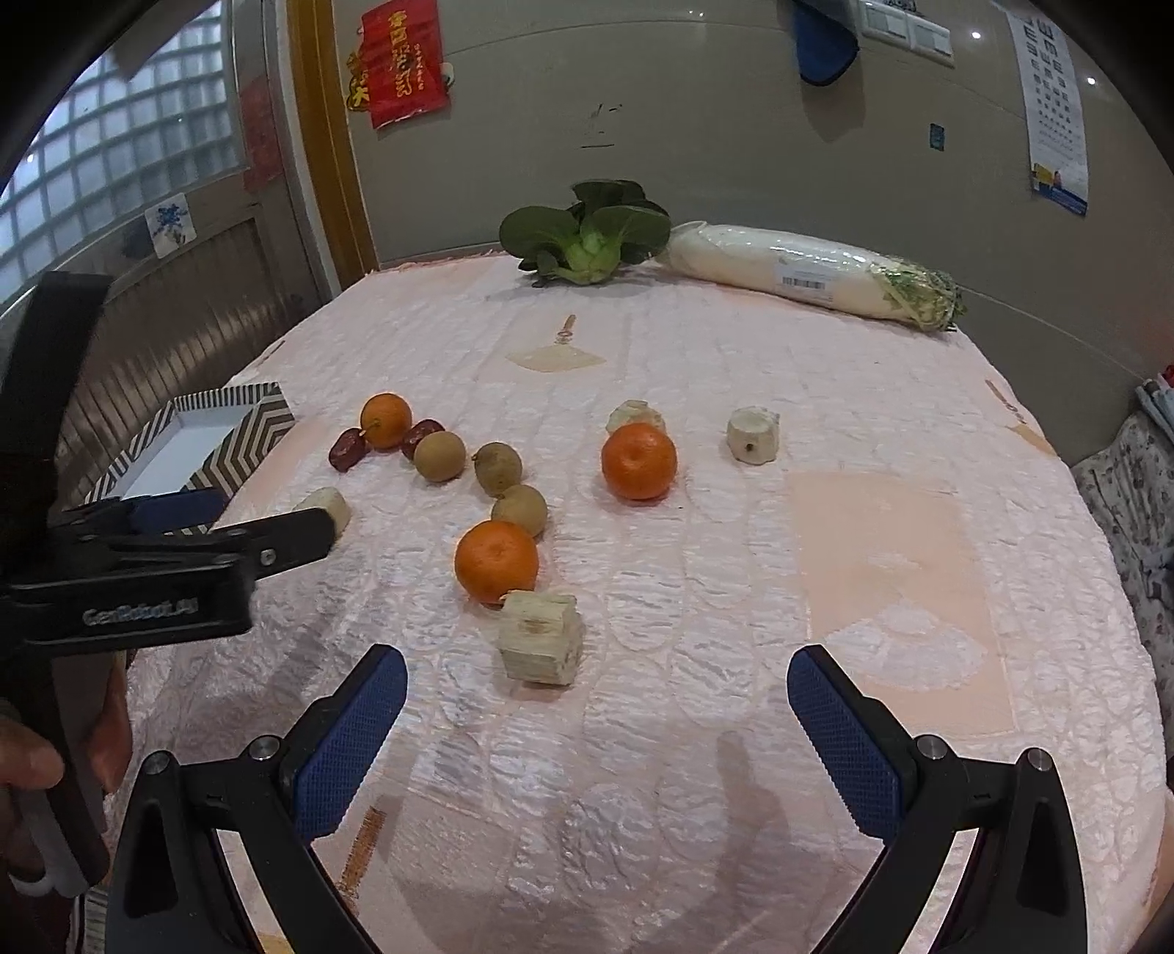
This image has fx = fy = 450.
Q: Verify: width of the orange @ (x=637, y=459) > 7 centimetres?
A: No.
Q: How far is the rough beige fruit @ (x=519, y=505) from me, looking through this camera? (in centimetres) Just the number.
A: 19
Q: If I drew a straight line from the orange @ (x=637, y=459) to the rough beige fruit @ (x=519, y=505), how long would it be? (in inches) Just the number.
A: 2
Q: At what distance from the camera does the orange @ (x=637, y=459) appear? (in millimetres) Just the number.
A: 195
